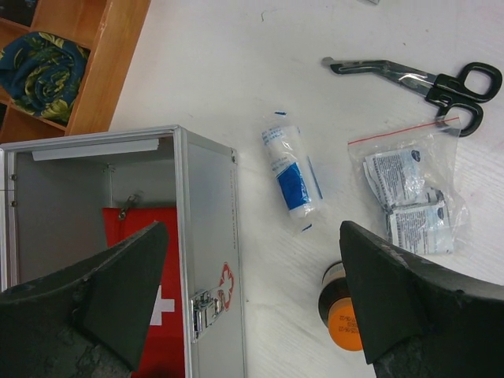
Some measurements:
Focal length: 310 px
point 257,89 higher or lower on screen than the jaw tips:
higher
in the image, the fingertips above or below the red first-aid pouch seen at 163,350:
above
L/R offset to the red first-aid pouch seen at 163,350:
left: 9 cm
